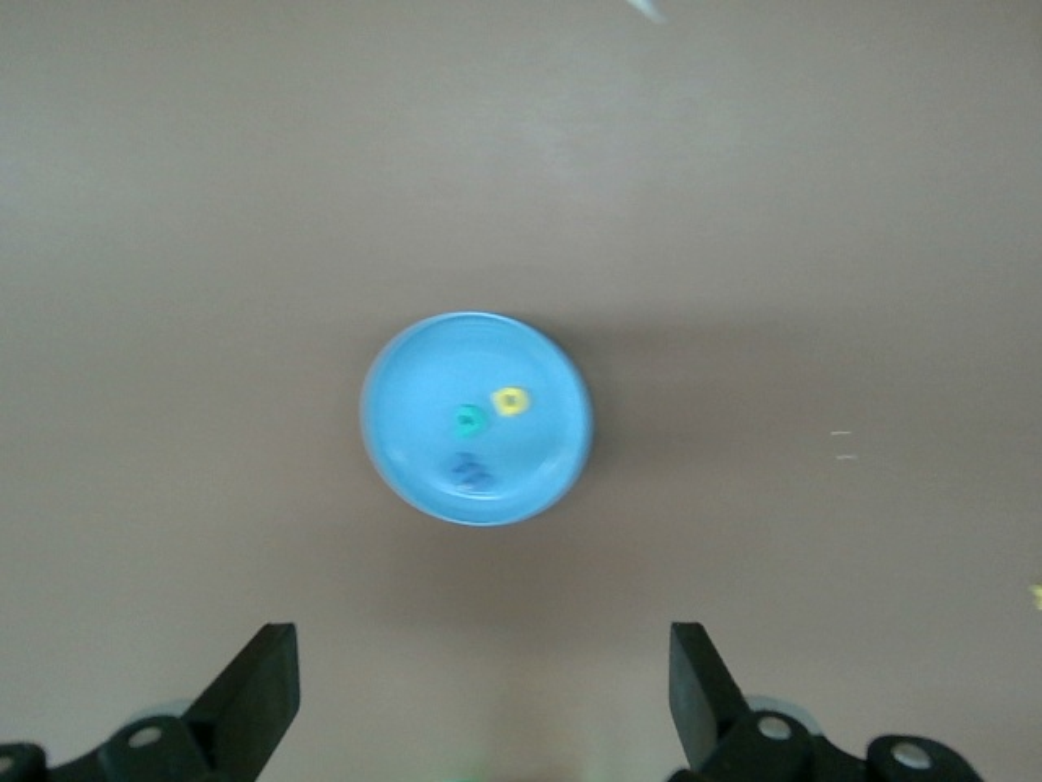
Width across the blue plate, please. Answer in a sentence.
The blue plate is approximately 20.2 cm in width.

